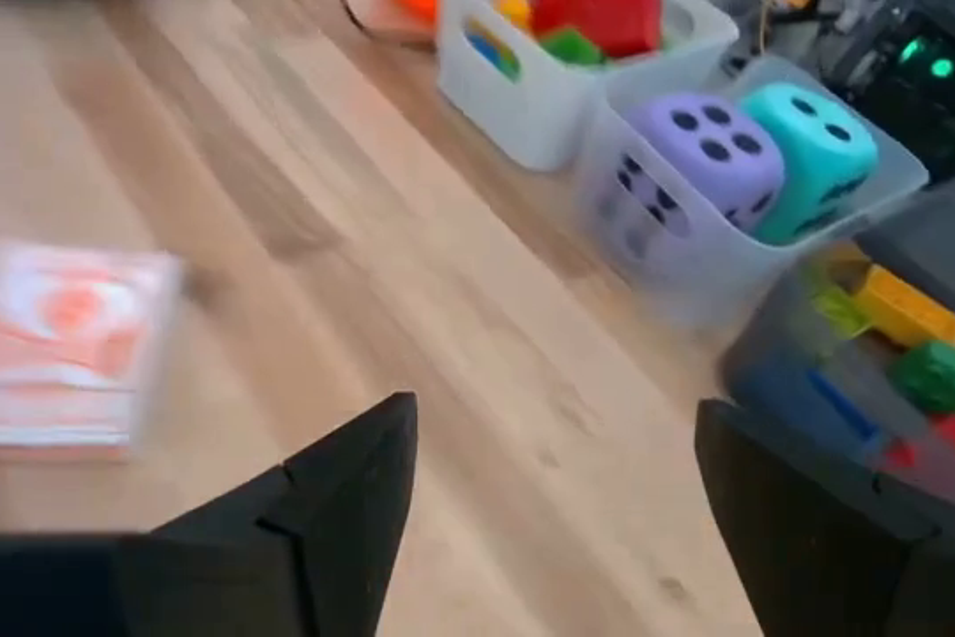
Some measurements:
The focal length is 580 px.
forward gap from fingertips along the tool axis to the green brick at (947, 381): 19.8 cm
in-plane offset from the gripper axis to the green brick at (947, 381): right by 24.2 cm and down by 9.1 cm
